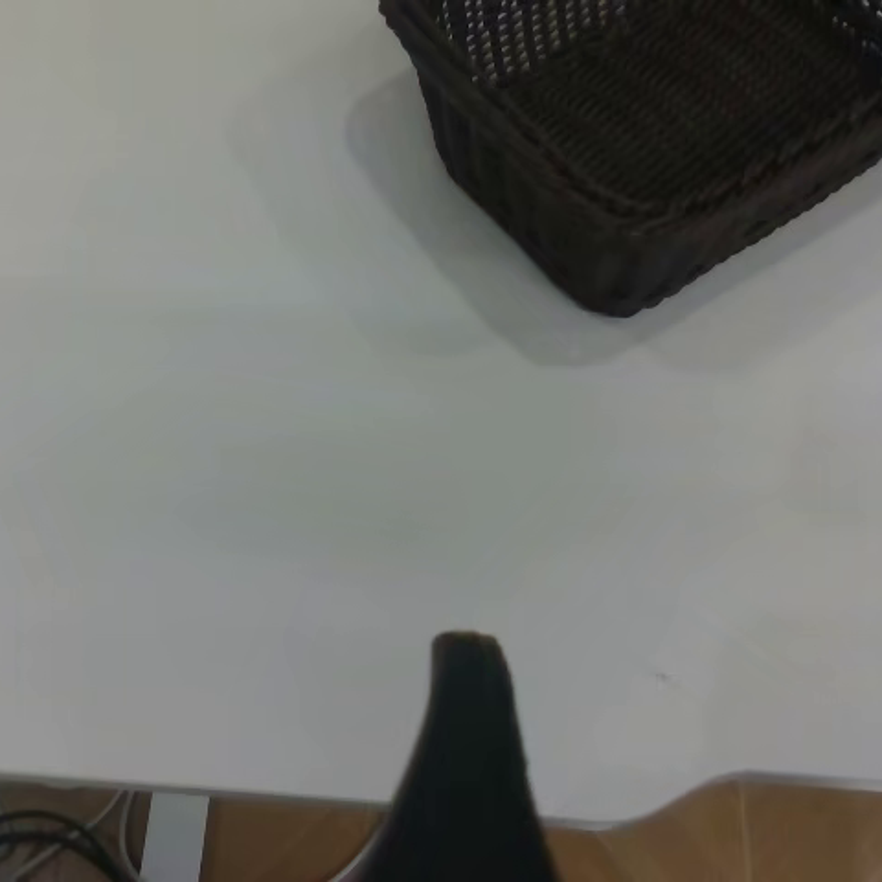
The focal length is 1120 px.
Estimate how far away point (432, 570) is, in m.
0.490
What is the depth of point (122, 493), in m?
0.505
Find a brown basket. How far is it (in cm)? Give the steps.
Pixel: (640, 138)
Edge pixels: (443, 158), (879, 158)
Span in the image = 879 - 443 = 436 px
Real span ~ 20.5 cm
Distance from the camera = focal length * real span / span in the image = 1120 * 20.5 / 436 = 52.7 cm
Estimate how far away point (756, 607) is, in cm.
48.4
